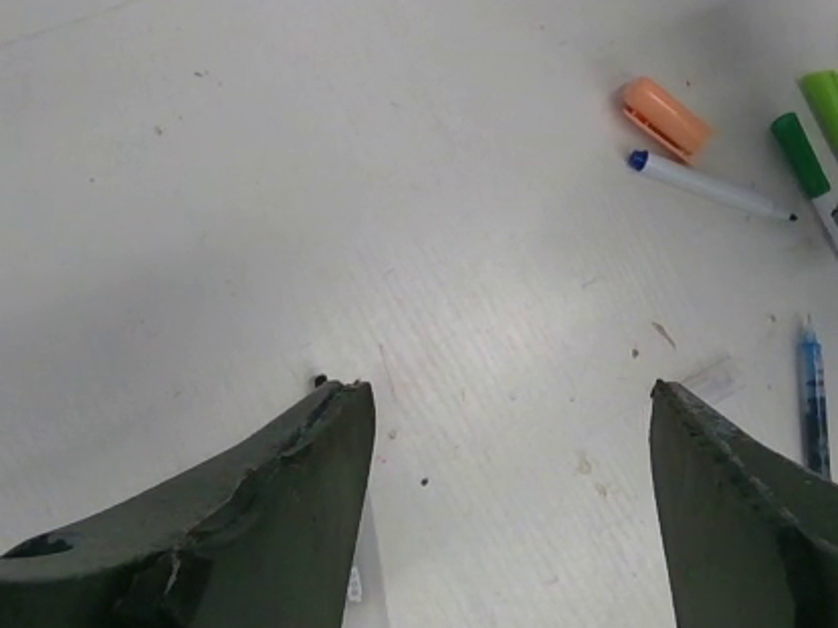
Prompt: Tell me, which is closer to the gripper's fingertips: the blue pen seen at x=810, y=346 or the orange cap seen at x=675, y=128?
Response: orange cap

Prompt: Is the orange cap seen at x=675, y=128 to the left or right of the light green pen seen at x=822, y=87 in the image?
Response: left

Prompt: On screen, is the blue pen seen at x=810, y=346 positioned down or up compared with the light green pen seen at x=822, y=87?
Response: down

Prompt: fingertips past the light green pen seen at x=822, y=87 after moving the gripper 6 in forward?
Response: No.

